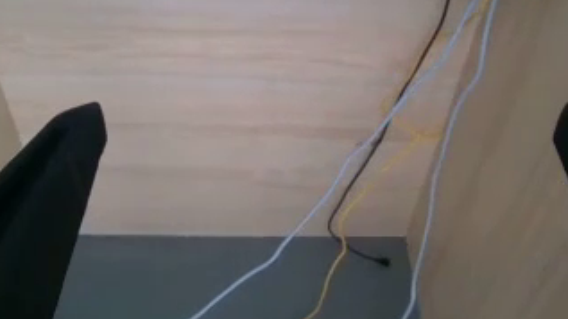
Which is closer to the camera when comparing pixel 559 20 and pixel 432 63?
pixel 559 20

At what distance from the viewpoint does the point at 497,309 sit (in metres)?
0.794

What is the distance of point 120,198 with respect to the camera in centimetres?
111.0

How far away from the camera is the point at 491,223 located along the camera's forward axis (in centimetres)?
80.8

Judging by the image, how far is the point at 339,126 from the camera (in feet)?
3.226

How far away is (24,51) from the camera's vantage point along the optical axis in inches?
33.83

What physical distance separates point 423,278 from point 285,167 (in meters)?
0.329

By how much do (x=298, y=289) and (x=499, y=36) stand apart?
59.9 centimetres

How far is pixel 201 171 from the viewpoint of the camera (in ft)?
3.474

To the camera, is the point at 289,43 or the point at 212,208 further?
the point at 212,208

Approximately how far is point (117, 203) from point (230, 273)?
0.254 m

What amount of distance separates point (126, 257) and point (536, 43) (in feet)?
2.729

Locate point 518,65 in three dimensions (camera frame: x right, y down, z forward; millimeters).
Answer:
(293, -116, 731)

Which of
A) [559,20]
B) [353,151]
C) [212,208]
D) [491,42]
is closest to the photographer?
[559,20]

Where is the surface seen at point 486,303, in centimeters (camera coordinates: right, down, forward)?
(28.4, 20.4, 82.6)

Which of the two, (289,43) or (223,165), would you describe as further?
(223,165)

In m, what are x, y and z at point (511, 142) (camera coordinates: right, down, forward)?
(0.292, -0.020, 0.754)

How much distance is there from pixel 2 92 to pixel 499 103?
0.731m

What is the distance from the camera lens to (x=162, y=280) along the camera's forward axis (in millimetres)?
1128

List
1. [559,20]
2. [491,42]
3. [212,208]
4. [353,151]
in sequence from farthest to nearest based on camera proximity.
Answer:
1. [212,208]
2. [353,151]
3. [491,42]
4. [559,20]

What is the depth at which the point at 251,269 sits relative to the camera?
45.12 inches

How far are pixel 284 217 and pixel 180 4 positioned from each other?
1.631ft

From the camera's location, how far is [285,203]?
112.6 centimetres
